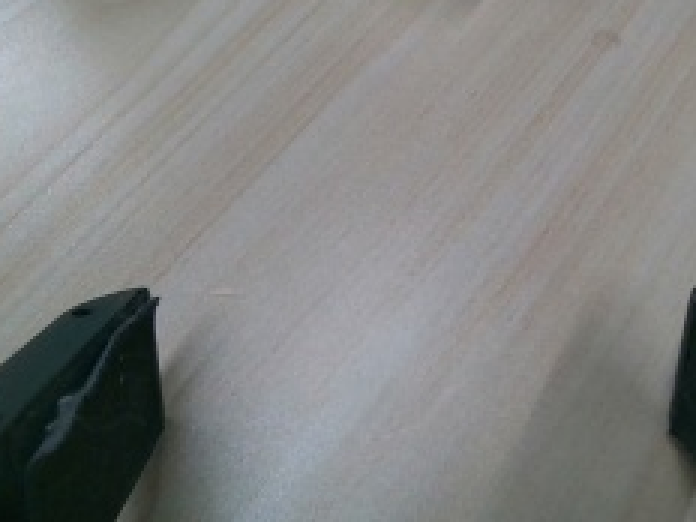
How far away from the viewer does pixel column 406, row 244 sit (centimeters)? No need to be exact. 12 cm
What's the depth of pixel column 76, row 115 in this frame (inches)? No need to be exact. 5 in
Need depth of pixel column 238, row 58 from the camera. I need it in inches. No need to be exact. 6 in
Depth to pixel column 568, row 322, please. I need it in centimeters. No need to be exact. 11 cm
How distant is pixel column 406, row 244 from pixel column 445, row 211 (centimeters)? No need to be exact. 1 cm
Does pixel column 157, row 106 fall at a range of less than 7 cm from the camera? No
